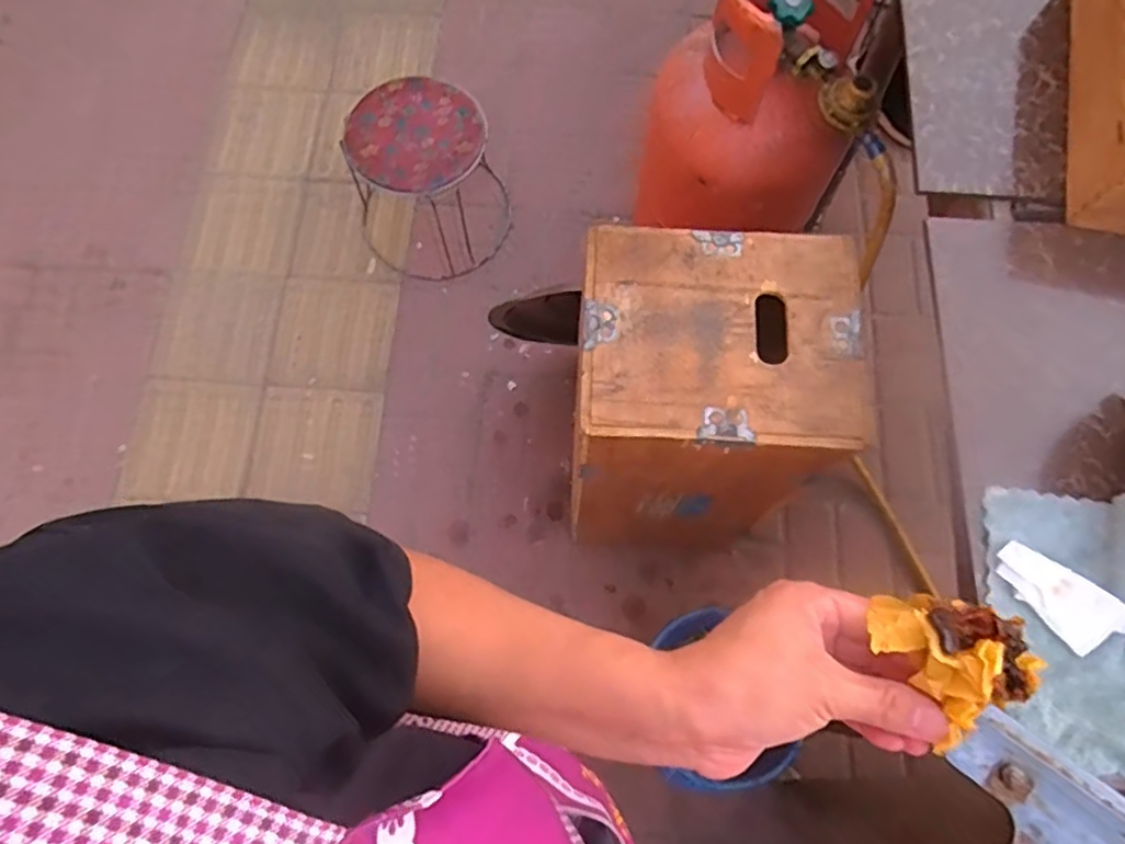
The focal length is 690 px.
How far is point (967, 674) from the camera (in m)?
0.277
